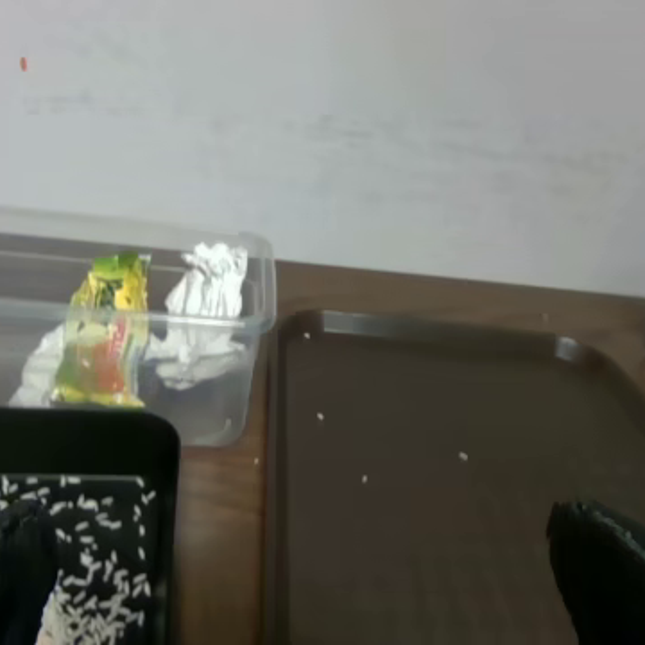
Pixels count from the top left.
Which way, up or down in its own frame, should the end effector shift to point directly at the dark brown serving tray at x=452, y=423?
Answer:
down
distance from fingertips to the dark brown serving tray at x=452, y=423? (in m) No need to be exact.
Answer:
0.34
